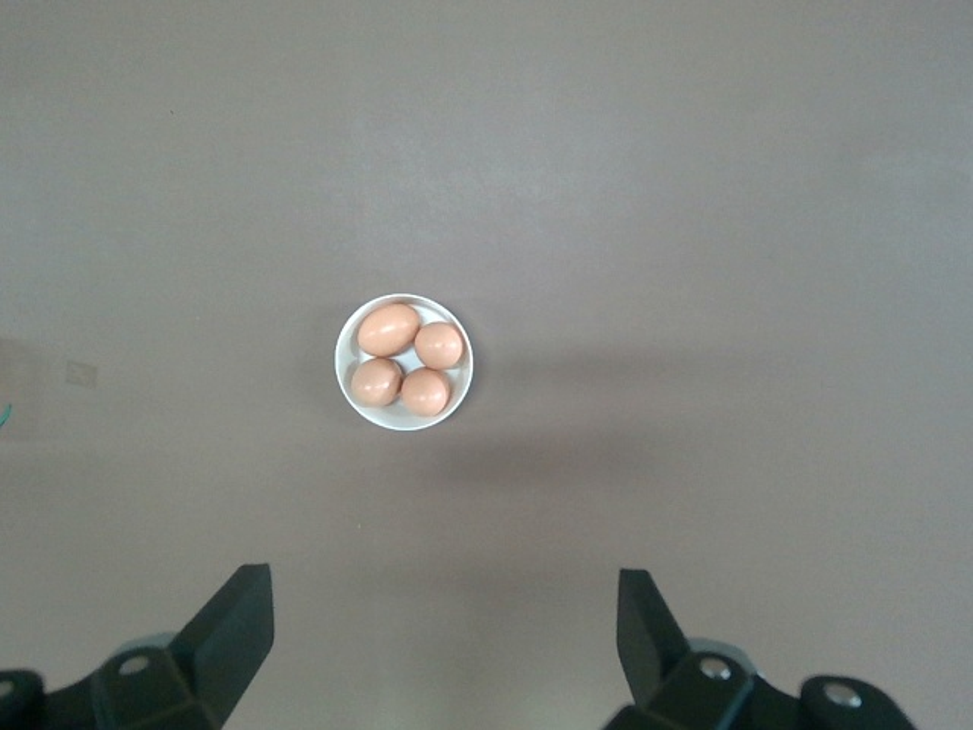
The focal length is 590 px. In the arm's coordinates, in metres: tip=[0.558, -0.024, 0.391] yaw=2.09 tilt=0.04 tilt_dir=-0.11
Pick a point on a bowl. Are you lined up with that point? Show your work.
Bowl: pixel (393, 417)
Where the gripper would land: (485, 368)
Gap right in the image ≈ -0.081 m
Gap up in the image ≈ -0.038 m
Image right, in the arm's axes = (cos(yaw), sin(yaw)) = (cos(2.09), sin(2.09)) = (-0.496, 0.868)
Image up, in the arm's axes = (-sin(yaw), cos(yaw)) = (-0.868, -0.496)
Move = gap right × image right + gap up × image up = -0.081 × (-0.496, 0.868) + (-0.038) × (-0.868, -0.496) = (0.073, -0.051) m
Goal = tip + move = (0.558, -0.024) + (0.073, -0.051) = (0.631, -0.075) m
Length of the move = √(0.073² + (-0.051)²) = 0.089 m
Lined up (within 0.02 m)? 0.089 ≥ 0.02, so no
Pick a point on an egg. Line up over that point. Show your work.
Egg: pixel (389, 327)
Where the gripper would land: (485, 368)
Gap right in the image ≈ -0.080 m
Gap up in the image ≈ 0.043 m
Image right, in the arm's axes = (cos(yaw), sin(yaw)) = (cos(2.09), sin(2.09)) = (-0.496, 0.868)
Image up, in the arm's axes = (-sin(yaw), cos(yaw)) = (-0.868, -0.496)
Move = gap right × image right + gap up × image up = -0.080 × (-0.496, 0.868) + 0.043 × (-0.868, -0.496) = (0.002, -0.091) m
Goal = tip + move = (0.558, -0.024) + (0.002, -0.091) = (0.560, -0.115) m
Length of the move = √(0.002² + (-0.091)²) = 0.091 m
Lined up before the move (within 0.02 m)? 0.091 ≥ 0.02, so no
